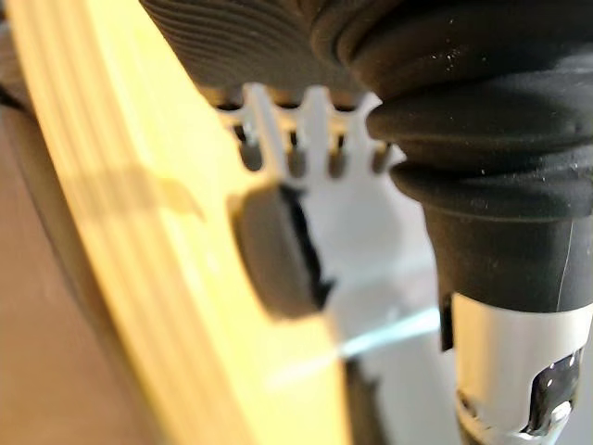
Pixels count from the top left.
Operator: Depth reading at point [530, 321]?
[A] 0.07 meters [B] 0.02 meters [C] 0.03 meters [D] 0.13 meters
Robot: A
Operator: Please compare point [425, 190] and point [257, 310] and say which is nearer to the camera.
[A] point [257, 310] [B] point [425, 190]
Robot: B
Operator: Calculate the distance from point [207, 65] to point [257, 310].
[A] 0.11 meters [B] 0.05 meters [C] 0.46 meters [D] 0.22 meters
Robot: D
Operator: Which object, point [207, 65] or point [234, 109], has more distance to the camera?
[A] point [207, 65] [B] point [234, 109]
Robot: B
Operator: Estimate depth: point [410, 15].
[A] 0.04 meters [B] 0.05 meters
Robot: B
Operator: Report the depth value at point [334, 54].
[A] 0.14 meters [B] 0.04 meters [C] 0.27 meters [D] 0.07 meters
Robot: D
